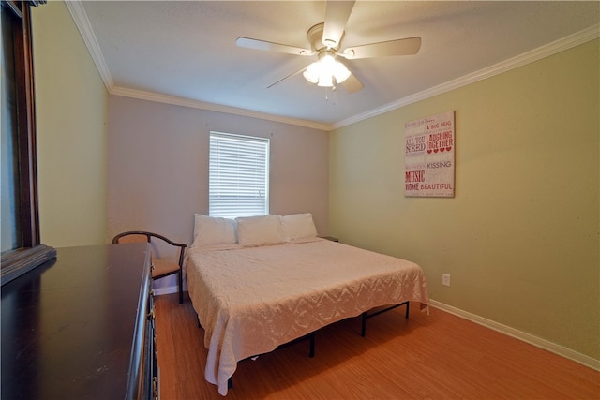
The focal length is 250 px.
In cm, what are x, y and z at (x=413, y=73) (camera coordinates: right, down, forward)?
(107, -119, 234)

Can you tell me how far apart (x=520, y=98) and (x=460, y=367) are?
2212mm

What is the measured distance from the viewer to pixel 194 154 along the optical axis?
3158 mm

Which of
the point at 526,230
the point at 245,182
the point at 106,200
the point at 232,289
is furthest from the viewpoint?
the point at 245,182

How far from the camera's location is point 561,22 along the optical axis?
1.67 meters

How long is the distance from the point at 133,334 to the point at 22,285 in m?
0.45

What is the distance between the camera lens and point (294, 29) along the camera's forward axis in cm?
171

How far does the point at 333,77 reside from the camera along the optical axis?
2.00 meters

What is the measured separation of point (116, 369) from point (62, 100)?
1644mm

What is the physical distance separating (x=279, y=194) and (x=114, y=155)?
2.05 m

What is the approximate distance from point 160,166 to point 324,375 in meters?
2.74

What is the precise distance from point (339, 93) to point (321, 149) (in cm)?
139

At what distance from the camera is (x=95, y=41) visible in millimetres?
1853

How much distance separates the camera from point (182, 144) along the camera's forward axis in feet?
10.1

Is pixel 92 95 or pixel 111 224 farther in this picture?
pixel 111 224

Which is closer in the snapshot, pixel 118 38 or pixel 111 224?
pixel 118 38

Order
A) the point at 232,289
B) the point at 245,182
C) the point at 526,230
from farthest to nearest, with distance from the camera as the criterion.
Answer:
1. the point at 245,182
2. the point at 526,230
3. the point at 232,289

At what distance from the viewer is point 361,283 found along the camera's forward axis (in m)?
1.97

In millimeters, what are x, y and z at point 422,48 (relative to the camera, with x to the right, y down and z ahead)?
(956, -1186, 1949)

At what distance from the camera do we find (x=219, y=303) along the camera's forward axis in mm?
1533

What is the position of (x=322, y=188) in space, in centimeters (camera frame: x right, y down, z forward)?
(39, -19, 421)

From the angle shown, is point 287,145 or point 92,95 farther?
point 287,145

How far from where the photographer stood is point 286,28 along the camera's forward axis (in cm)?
170
